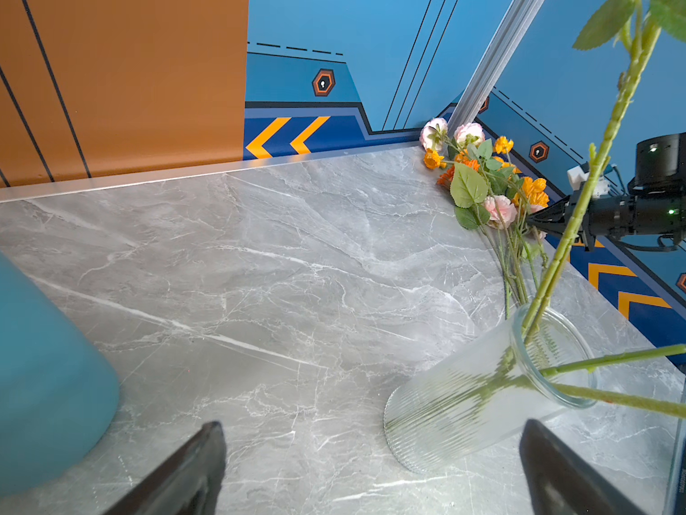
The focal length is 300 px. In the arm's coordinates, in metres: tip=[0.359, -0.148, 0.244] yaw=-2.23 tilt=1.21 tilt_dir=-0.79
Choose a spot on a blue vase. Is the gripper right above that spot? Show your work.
Blue vase: pixel (35, 384)
Where the gripper would land: (278, 512)
Offset right in the picture ≈ -0.153 m
Offset up in the picture ≈ 0.041 m
Picture right, in the arm's axes = (cos(yaw), sin(yaw)) = (cos(-2.23), sin(-2.23)) = (-0.612, -0.790)
Picture up, in the arm's axes = (-sin(yaw), cos(yaw)) = (0.790, -0.612)
Move = offset right × picture right + offset up × picture up = -0.153 × (-0.612, -0.790) + 0.041 × (0.790, -0.612) = (0.126, 0.096) m
Goal = tip + move = (0.359, -0.148) + (0.126, 0.096) = (0.485, -0.052) m
Length of the move = √(0.126² + 0.096²) = 0.158 m
Lined up (within 0.02 m)? 0.158 ≥ 0.02, so no
